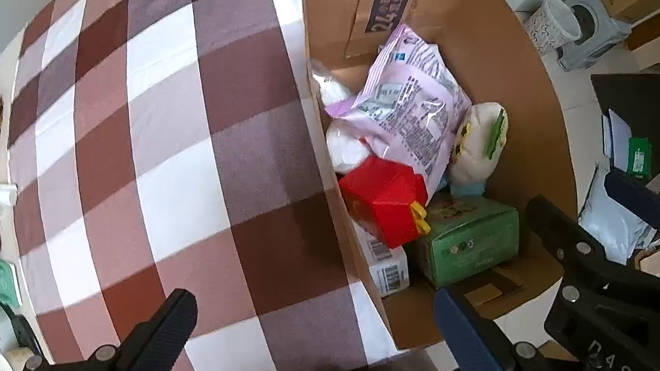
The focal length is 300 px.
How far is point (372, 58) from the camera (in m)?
0.263
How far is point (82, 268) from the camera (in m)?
0.268
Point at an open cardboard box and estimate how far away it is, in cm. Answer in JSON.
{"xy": [524, 86], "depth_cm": 15.1}
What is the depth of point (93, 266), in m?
0.268
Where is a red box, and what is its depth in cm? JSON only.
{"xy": [383, 196], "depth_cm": 16.9}
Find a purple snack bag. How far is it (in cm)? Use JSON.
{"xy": [410, 105], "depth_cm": 17.4}
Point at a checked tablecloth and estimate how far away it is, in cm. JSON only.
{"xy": [170, 114], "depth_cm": 26.7}
